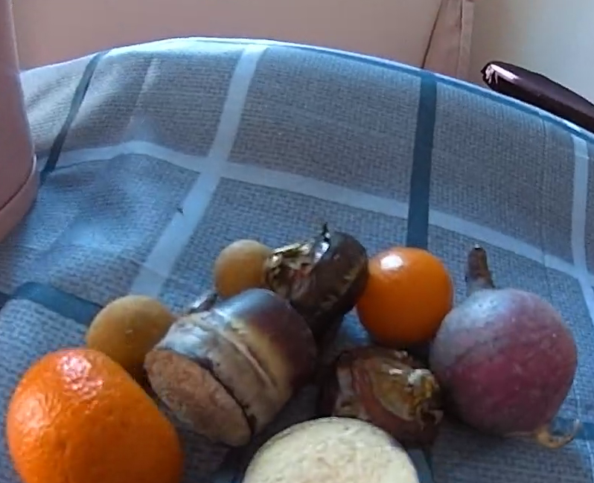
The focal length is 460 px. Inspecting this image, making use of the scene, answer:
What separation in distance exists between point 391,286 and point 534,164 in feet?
0.513

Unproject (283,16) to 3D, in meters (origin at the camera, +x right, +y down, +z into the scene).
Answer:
(-0.049, -0.717, 1.315)

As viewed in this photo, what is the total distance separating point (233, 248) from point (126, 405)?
0.270 ft

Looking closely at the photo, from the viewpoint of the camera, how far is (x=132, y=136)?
23.4 centimetres

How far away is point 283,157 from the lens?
230 mm

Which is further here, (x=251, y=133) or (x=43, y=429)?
(x=251, y=133)

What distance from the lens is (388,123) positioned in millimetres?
244

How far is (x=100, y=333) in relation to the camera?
124 millimetres

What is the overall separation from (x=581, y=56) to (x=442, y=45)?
728 millimetres

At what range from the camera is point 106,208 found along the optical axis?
20.0cm

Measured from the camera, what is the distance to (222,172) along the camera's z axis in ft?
0.742

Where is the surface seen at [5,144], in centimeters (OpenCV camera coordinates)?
(-13.6, -5.4, 18.1)

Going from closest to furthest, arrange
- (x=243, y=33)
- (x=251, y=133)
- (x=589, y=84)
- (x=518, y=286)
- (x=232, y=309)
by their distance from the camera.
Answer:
(x=232, y=309), (x=518, y=286), (x=251, y=133), (x=243, y=33), (x=589, y=84)

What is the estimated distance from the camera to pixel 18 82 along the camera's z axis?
19.3 centimetres

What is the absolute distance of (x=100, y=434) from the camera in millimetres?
82

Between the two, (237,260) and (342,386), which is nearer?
(342,386)

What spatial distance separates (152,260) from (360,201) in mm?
105

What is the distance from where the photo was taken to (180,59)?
251mm

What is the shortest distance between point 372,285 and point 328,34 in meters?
1.573

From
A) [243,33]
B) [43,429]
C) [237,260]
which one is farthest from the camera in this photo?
[243,33]

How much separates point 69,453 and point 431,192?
0.205m

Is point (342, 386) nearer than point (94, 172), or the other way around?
point (342, 386)

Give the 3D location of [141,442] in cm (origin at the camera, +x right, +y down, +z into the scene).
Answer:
(-3.4, 4.1, 8.6)
